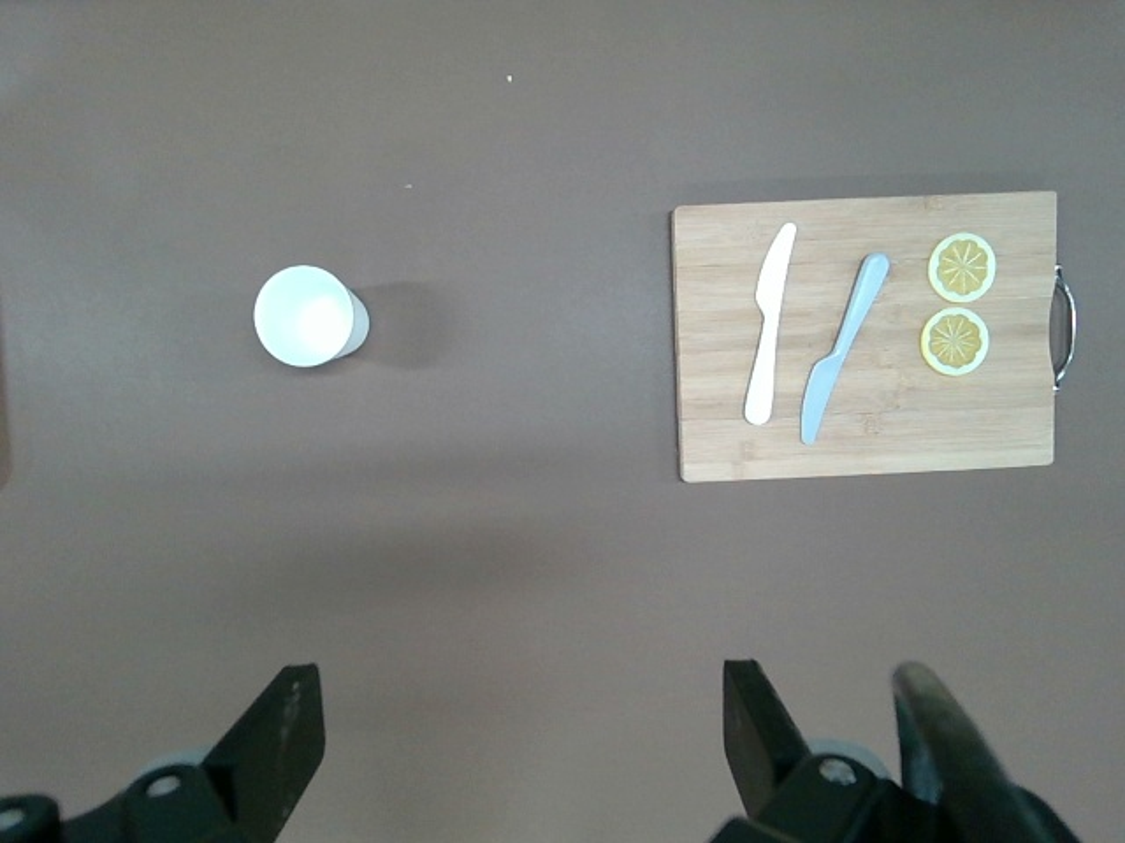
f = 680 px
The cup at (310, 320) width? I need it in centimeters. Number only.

7.8

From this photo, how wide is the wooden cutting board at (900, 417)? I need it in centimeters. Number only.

32.9

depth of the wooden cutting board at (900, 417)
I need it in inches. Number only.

23.4

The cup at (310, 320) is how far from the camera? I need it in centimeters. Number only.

54.4

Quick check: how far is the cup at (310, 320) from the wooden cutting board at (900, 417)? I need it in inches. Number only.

20.0

